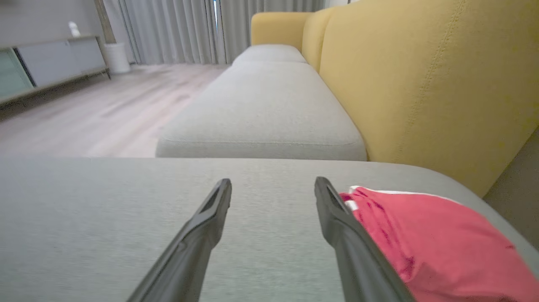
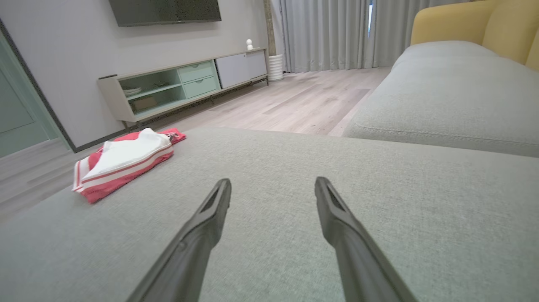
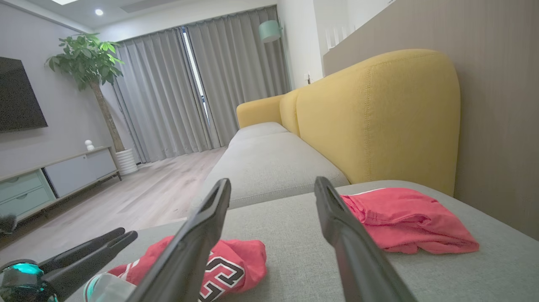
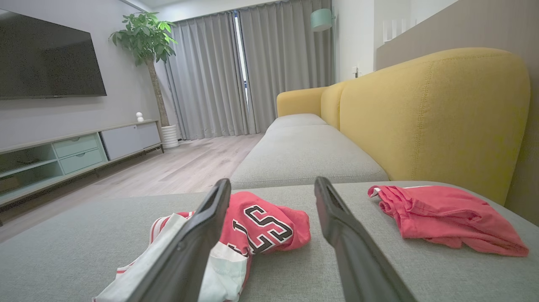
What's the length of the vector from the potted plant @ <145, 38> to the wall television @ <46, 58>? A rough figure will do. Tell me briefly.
Roughly 1.3 m in a straight line.
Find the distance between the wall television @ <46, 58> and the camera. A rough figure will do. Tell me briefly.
The depth is 1.8 m.
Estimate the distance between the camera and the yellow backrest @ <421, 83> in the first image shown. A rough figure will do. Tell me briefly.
Depth: 0.4 m.
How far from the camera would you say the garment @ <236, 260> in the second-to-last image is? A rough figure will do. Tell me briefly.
Looks like 0.2 m.
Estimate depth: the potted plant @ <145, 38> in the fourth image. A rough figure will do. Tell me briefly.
Somewhere near 2.8 m.
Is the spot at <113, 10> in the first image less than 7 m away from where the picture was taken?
yes
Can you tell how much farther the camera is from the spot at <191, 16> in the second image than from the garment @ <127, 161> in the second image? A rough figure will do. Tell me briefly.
The gap is 1.8 m.
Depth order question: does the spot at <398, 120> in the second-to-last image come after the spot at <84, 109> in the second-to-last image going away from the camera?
no
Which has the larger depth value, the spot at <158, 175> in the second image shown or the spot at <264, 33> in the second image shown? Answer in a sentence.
The spot at <264, 33> in the second image shown is the more distant one.
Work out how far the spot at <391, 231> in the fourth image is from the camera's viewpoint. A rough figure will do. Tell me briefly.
The depth is 0.3 m.
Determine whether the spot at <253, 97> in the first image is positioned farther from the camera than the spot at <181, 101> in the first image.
no
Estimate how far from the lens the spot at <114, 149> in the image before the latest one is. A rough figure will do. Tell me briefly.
I'd say 3.0 m.
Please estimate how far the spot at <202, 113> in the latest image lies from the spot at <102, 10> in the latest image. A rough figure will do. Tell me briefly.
Somewhere around 1.9 m.
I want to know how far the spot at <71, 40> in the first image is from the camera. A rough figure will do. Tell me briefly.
I'd estimate 1.9 m.
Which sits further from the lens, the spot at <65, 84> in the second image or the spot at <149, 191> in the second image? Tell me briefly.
The spot at <65, 84> in the second image.
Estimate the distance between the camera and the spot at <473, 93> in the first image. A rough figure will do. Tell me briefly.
0.4 m or so.
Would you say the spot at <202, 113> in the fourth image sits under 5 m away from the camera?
yes
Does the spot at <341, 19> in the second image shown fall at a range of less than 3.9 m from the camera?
yes
